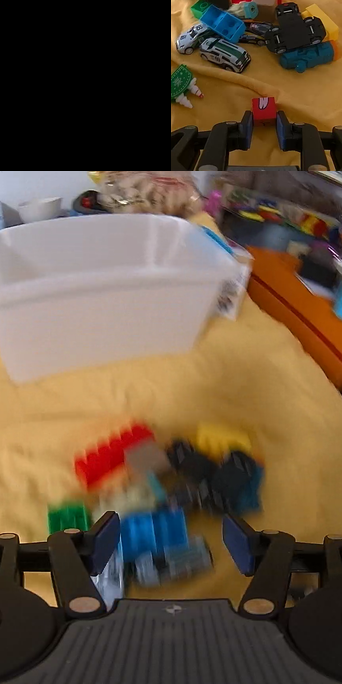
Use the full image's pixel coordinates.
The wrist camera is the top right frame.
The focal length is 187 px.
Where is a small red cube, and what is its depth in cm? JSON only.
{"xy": [263, 108], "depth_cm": 13.6}
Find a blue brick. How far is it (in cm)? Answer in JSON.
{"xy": [223, 23], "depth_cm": 19.3}
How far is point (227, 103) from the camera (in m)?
0.182
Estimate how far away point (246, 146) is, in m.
0.094
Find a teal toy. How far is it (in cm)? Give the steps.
Position in the image: (307, 56)
Endpoints: (281, 65), (334, 51)
Size in pixels = sqrt((334 - 281)^2 + (65 - 51)^2) = 55 px
True size: about 5.9 cm
Depth = focal length * true size / size in pixels = 187 * 5.9 / 55 = 20.1 cm
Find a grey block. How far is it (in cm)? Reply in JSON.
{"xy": [264, 0], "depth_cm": 22.2}
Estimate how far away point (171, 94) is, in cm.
17.2
